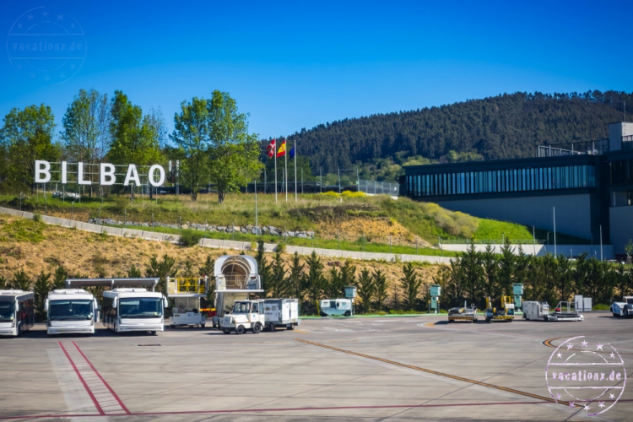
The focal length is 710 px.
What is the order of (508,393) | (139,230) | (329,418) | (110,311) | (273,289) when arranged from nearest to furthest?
1. (329,418)
2. (508,393)
3. (110,311)
4. (273,289)
5. (139,230)

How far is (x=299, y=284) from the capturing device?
6406cm

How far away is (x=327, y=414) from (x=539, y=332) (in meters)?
26.0

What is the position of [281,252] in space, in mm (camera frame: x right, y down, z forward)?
(-3671, 4379, 73938)

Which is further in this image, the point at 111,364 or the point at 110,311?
the point at 110,311

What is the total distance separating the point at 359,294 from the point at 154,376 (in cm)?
4289

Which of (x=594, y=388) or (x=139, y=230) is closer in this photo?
(x=594, y=388)

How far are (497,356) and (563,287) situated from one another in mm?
44776

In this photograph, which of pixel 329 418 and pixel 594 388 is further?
pixel 594 388

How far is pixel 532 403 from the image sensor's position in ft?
59.3

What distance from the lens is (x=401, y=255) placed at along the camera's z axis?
78.0 meters

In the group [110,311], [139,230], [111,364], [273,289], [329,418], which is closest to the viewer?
[329,418]

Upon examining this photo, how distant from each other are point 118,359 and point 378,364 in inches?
415

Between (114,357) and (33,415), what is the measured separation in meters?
12.5

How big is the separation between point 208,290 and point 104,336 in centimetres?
1822

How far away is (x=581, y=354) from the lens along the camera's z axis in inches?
1112

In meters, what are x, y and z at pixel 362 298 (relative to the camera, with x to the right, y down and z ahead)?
(4.31, 8.18, 66.06)

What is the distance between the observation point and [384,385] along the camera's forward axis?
21469mm

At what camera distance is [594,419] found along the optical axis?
16.2 metres

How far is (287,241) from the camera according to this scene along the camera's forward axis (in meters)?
79.1

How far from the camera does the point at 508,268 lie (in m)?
66.7

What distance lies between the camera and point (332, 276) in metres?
65.4

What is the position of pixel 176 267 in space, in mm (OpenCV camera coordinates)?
(-13365, 5451, 67500)
